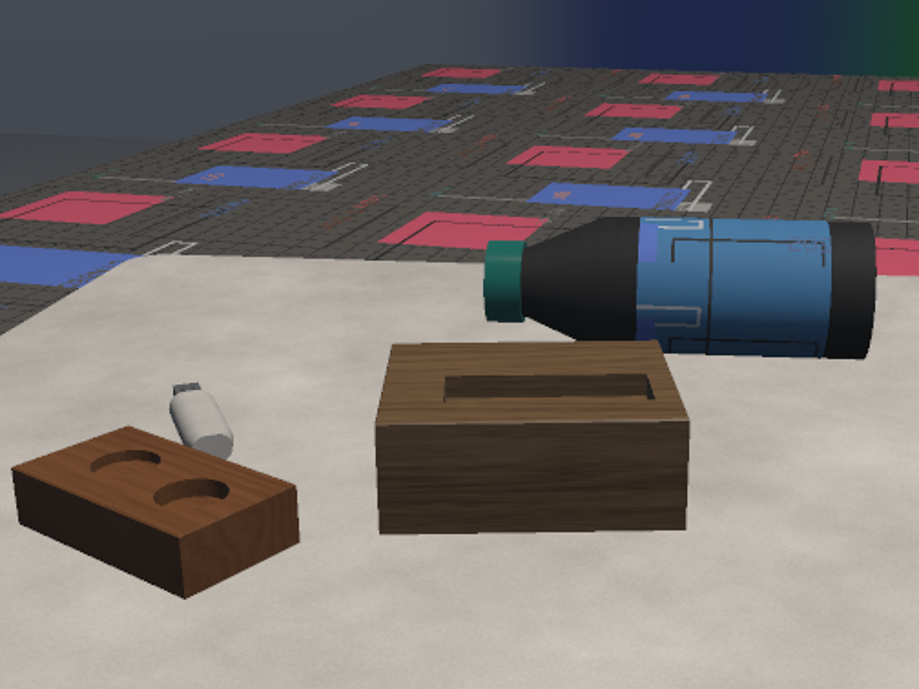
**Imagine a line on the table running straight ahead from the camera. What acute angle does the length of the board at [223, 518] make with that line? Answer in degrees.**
Approximately 50 degrees.

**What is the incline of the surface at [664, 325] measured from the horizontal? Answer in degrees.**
Approximately 71 degrees.

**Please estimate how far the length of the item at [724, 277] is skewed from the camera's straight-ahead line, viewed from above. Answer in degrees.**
Approximately 80 degrees.

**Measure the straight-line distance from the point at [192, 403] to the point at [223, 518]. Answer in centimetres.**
Approximately 10 cm.

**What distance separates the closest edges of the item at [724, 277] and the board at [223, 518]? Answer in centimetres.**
Approximately 14 cm.

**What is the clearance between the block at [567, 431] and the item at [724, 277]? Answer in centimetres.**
Approximately 6 cm.

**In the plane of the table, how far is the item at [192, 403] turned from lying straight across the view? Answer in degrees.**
Approximately 70 degrees.

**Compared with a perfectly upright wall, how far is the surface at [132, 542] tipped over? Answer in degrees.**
Approximately 0 degrees.

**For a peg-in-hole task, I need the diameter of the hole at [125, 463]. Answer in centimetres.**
Approximately 2 cm.

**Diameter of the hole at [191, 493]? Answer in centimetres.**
Approximately 2 cm.

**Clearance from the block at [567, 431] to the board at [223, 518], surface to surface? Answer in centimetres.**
Approximately 2 cm.

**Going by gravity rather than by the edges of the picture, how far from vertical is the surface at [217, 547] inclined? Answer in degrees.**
Approximately 0 degrees.

